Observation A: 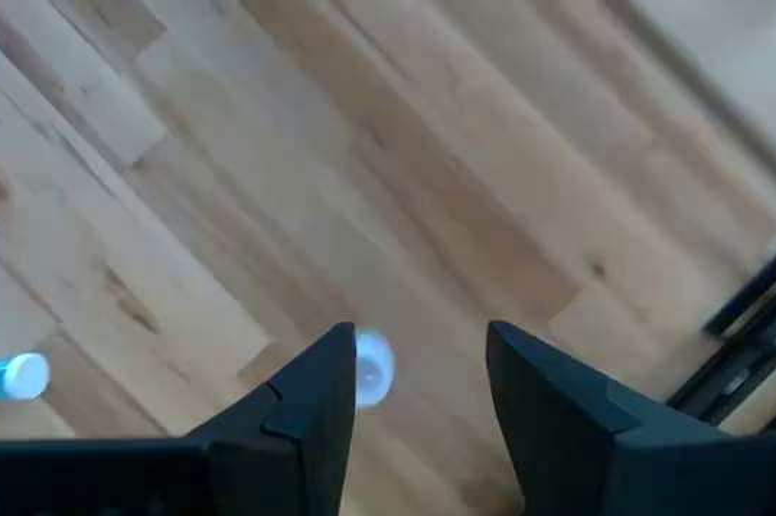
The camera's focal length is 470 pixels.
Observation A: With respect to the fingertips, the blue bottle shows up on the left side of the frame.
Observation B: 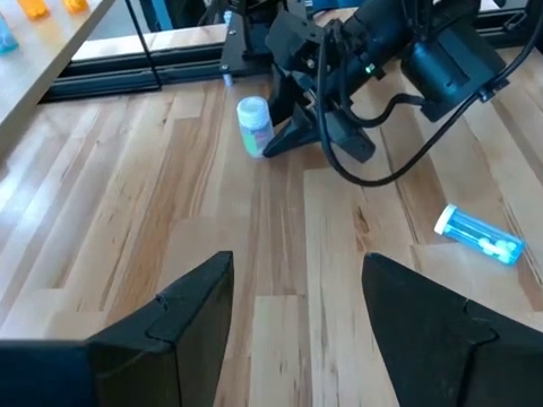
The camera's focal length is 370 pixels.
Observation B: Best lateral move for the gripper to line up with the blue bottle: right.
